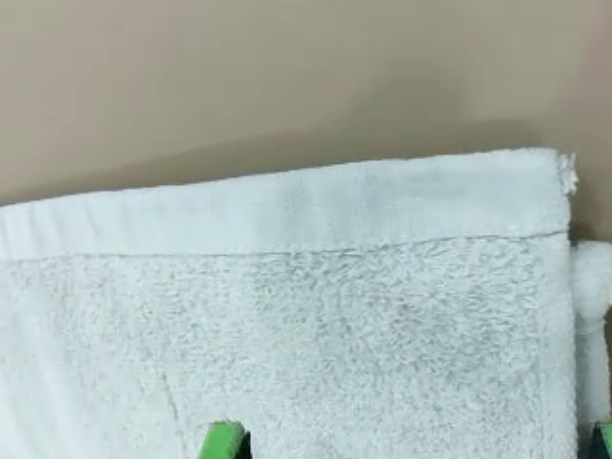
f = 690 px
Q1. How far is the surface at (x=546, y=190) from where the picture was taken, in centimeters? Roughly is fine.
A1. 13 centimeters

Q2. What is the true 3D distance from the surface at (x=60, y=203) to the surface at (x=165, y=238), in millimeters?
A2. 41 millimeters

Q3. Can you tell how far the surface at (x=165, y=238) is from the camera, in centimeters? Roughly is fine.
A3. 19 centimeters

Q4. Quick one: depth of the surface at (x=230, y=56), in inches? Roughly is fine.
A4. 7 inches

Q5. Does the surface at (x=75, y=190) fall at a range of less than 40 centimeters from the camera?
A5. yes

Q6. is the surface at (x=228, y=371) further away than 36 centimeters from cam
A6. no

